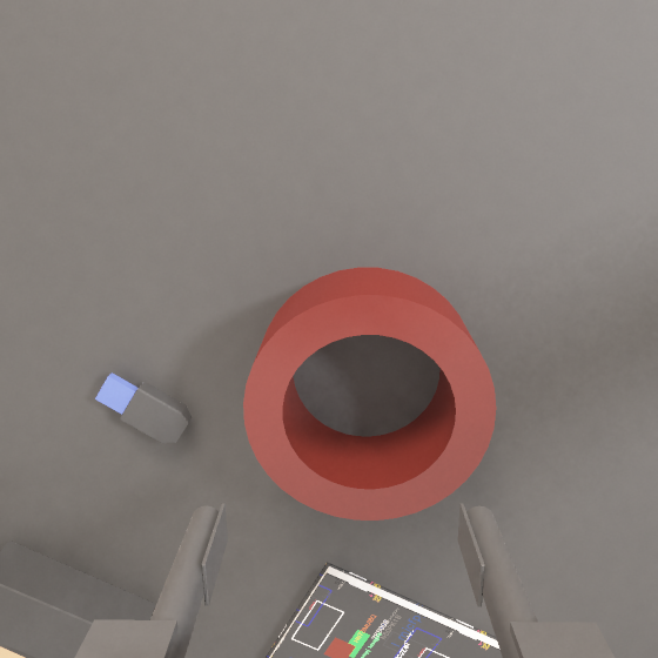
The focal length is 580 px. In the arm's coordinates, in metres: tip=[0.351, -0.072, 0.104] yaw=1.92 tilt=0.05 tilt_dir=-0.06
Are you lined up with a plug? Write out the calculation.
Plug: pixel (146, 408)
Going straight down, the gripper lands at: (345, 360)
Offset right in the image ≈ -0.103 m
Offset up in the image ≈ -0.023 m
Image right, in the arm's axes = (cos(yaw), sin(yaw)) = (cos(1.92), sin(1.92)) = (-0.342, 0.940)
Image up, in the arm's axes = (-sin(yaw), cos(yaw)) = (-0.940, -0.342)
Move = offset right * image right + offset up * image up = -0.103 * (-0.342, 0.940) + (-0.023) * (-0.940, -0.342) = (0.057, -0.089) m
New position = tip + move = (0.351, -0.072) + (0.057, -0.089) = (0.408, -0.161) m
Length of the move = sqrt(0.057^2 + (-0.089)^2) = 0.106 m
Lined up (within 0.02 m)? 0.106 >= 0.02, so no
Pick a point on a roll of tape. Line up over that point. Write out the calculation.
Roll of tape: pixel (380, 461)
Going straight down, the gripper lands at: (345, 360)
Offset right in the image ≈ 0.017 m
Offset up in the image ≈ -0.043 m
Image right, in the arm's axes = (cos(yaw), sin(yaw)) = (cos(1.92), sin(1.92)) = (-0.342, 0.940)
Image up, in the arm's axes = (-sin(yaw), cos(yaw)) = (-0.940, -0.342)
Move = offset right * image right + offset up * image up = 0.017 * (-0.342, 0.940) + (-0.043) * (-0.940, -0.342) = (0.035, 0.031) m
New position = tip + move = (0.351, -0.072) + (0.035, 0.031) = (0.386, -0.041) m
Length of the move = sqrt(0.035^2 + 0.031^2) = 0.047 m
Lined up already (within 0.02 m)? 0.047 >= 0.02, so no
